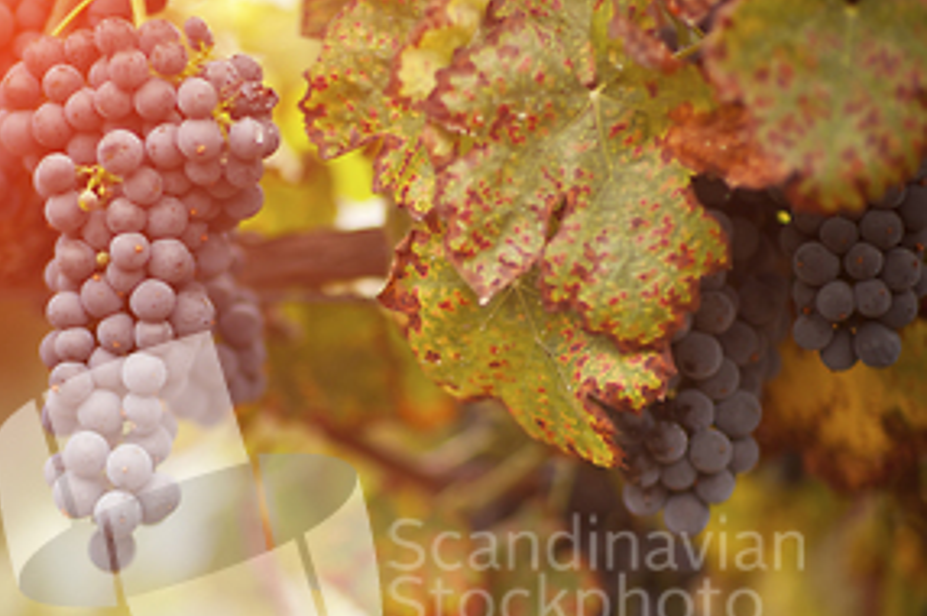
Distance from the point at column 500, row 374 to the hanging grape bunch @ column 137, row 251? approx. 116 mm
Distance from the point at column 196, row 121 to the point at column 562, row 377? approx. 133 mm
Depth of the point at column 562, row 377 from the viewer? approx. 445 mm
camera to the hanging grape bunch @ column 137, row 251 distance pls approx. 445 mm
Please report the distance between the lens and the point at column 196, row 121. approx. 444 mm
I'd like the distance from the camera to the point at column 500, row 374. approx. 462 mm
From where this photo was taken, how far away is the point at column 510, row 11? approx. 428 mm
